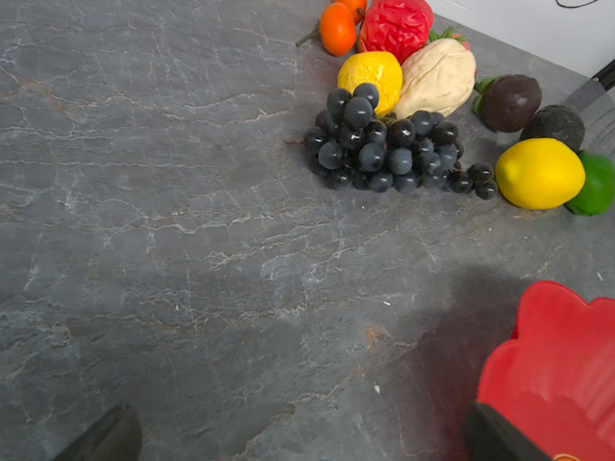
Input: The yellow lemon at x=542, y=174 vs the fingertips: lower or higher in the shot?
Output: higher
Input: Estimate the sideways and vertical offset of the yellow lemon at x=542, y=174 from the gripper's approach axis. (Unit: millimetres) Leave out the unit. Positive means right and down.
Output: (+217, +28)
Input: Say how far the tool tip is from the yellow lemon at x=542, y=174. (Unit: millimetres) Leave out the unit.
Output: 327
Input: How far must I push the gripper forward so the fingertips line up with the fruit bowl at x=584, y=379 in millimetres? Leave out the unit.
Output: 123
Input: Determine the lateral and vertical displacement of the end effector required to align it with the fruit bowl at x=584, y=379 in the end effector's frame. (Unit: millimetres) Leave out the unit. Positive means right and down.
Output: (+211, +137)
